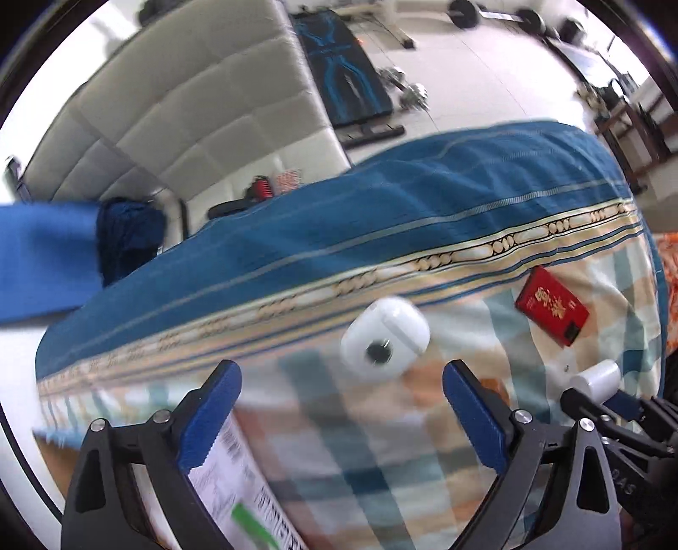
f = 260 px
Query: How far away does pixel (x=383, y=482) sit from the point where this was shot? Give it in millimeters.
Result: about 156 mm
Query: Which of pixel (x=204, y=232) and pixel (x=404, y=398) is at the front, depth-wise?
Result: pixel (x=404, y=398)
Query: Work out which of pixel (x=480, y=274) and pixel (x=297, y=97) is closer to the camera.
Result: pixel (x=480, y=274)
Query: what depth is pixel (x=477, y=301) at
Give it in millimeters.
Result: about 153 mm
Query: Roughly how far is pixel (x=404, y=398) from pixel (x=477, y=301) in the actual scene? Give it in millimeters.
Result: about 80 mm
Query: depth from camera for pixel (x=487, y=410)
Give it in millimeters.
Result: about 67 mm
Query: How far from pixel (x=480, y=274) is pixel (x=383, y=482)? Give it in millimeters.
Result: about 169 mm
